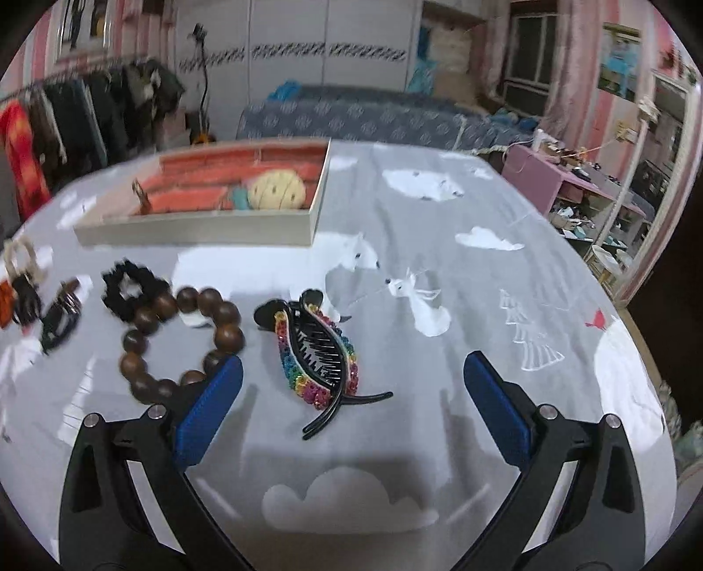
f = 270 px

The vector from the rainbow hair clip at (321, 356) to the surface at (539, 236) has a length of 290 mm.
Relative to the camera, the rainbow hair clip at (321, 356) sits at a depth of 139 mm.
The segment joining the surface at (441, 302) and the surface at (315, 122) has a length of 1417 mm.
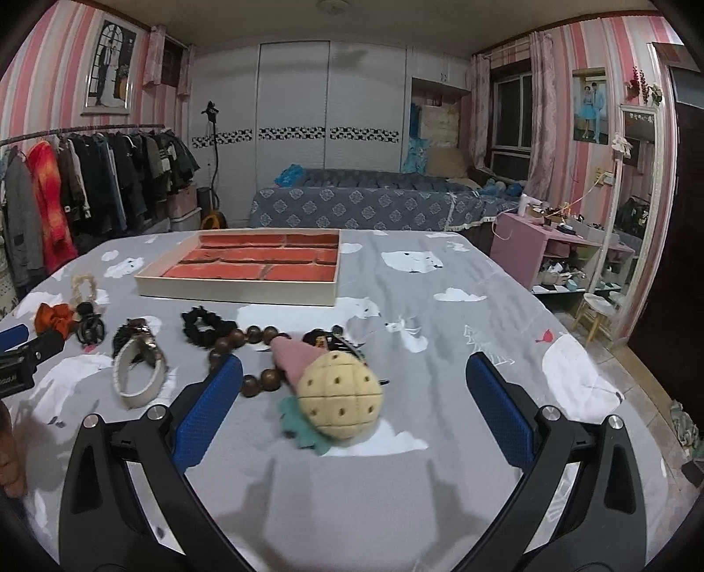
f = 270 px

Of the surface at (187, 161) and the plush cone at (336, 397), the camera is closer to the plush cone at (336, 397).
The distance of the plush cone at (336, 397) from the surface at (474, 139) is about 3705 mm.
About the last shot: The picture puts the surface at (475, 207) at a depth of 1682 mm.
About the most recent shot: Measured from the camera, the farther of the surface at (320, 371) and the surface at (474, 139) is the surface at (474, 139).
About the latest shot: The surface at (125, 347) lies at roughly 204 mm from the camera.
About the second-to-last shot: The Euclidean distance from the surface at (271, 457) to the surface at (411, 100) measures 3171 mm.
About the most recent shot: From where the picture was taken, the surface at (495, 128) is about 2810 mm away.
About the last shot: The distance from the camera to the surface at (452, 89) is 2965 mm.
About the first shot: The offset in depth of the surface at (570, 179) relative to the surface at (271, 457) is 962 mm.
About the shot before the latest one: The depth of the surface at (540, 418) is 58 mm.
